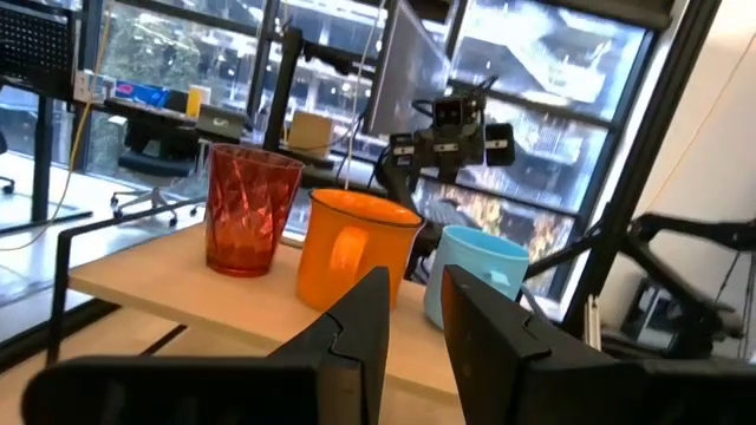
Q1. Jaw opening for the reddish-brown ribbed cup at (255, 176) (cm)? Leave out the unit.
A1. 7.6

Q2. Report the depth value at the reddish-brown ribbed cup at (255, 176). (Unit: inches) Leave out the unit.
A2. 13.6

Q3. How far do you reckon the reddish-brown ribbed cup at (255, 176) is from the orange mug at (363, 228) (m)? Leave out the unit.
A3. 0.113

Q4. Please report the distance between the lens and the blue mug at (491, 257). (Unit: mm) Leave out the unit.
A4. 327

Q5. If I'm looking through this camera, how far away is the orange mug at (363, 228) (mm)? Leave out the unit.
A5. 314

